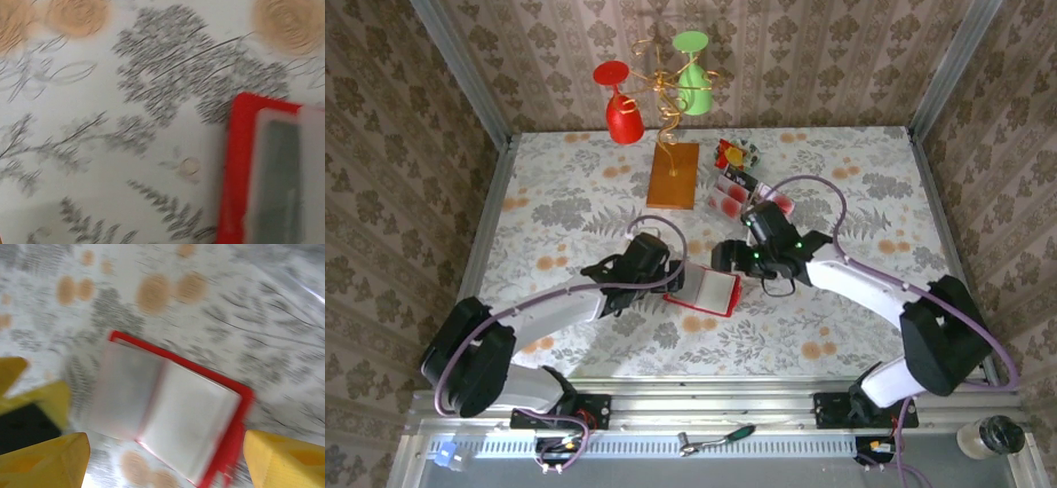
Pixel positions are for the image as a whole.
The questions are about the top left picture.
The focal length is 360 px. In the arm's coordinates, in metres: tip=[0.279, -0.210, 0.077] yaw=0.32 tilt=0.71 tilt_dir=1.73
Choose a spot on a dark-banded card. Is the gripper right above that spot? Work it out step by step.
Dark-banded card: at (278, 229)
Going straight down, the gripper lands at: (153, 224)
Error right in the picture: about 0.054 m
Error up in the picture: about -0.003 m
Picture right, in the arm's axes = (cos(yaw), sin(yaw)) = (cos(0.32), sin(0.32)) = (0.949, 0.315)
Picture up, in the arm's axes = (-sin(yaw), cos(yaw)) = (-0.315, 0.949)
Move = error right * picture right + error up * picture up = 0.054 * (0.949, 0.315) + (-0.003) * (-0.315, 0.949) = (0.052, 0.014) m
New position = tip + move = (0.279, -0.210) + (0.052, 0.014) = (0.331, -0.196) m
Length of the move = sqrt(0.052^2 + 0.014^2) = 0.054 m
Lined up (within 0.02 m)? 0.054 >= 0.02, so no
